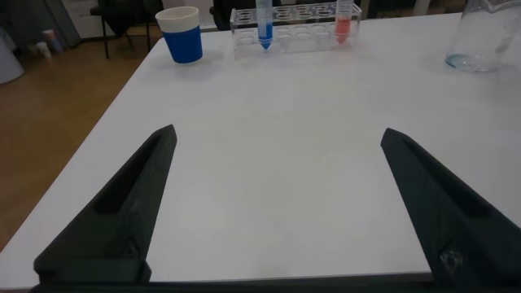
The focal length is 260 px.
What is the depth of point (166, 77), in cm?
47.8
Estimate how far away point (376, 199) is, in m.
0.261
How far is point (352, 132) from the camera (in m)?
0.336
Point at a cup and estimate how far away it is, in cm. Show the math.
Position in the image: (177, 19)
Edge pixels: (163, 37), (200, 33)
Apparent span = √((200 - 163)² + (37 - 33)²) = 37 px
Real span ≈ 6.7 cm
Depth = focal length · real span / apparent span = 260 · 6.7 / 37 = 47.1 cm
